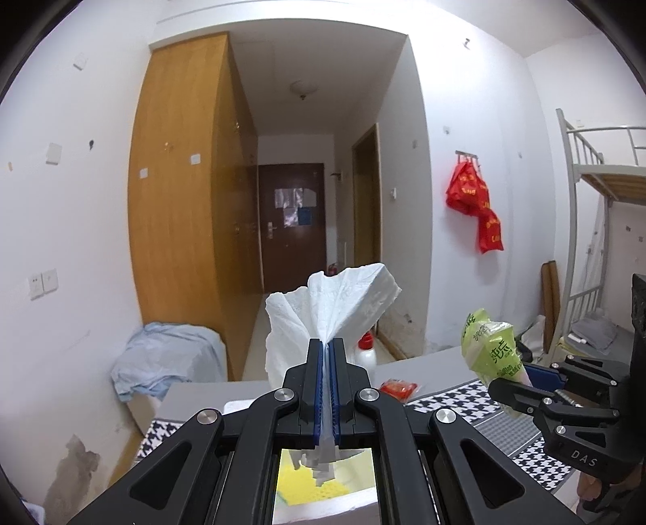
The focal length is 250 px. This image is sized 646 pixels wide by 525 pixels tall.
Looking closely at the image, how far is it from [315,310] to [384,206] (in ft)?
6.73

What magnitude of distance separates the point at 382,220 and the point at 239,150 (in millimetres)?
1458

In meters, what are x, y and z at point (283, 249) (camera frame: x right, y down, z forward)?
(-0.649, -0.487, 3.843)

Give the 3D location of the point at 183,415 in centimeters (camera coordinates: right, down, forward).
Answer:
(-30.6, 29.1, 41.5)

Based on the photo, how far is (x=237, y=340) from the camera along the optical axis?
5.675ft

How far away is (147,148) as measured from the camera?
1.06 metres

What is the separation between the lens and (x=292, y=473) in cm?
25.1

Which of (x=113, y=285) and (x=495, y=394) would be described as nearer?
(x=495, y=394)

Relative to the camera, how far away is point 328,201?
3.78 metres

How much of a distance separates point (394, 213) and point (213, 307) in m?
1.46

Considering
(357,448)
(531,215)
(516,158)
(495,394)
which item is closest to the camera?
(357,448)

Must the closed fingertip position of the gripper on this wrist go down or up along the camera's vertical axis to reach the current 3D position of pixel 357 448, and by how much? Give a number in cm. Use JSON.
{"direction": "down", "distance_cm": 2.0}

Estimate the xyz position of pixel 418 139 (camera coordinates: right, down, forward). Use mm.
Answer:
(604, -918, 1340)

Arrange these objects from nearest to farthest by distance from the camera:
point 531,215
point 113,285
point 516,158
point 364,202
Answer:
point 113,285 < point 516,158 < point 531,215 < point 364,202

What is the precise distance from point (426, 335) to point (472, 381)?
106.4 centimetres

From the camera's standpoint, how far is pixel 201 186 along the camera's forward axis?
3.908 ft

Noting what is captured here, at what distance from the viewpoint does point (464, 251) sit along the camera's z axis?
1.42m

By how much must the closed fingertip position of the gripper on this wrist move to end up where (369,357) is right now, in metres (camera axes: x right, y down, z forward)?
(0.078, 0.100, 0.292)

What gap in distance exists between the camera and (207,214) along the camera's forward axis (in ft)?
4.05

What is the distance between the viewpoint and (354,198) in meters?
2.80

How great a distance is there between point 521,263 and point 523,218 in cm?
36.2

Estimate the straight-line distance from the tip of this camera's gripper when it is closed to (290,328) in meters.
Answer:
0.02

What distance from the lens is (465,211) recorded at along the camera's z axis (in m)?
1.31

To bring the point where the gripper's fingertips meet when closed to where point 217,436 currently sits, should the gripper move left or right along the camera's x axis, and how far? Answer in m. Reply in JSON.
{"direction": "left", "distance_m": 0.032}

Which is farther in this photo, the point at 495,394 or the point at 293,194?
the point at 293,194

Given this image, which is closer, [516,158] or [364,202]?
[516,158]

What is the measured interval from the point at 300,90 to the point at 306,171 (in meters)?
1.65
